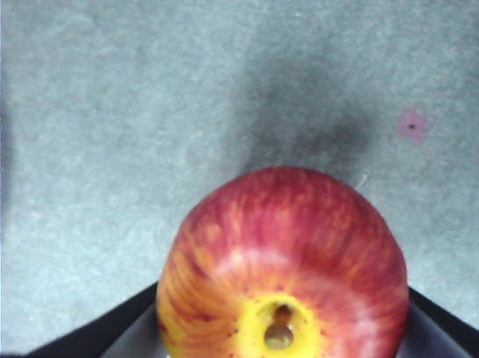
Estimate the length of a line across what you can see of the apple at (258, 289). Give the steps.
Actual span ≈ 6.2 cm
Edges: (157, 291), (407, 288)
Span in pixels = √((407 - 157)² + (291 - 288)²) = 250 px
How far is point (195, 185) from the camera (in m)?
0.157
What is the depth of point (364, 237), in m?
0.092
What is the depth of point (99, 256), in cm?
16.5
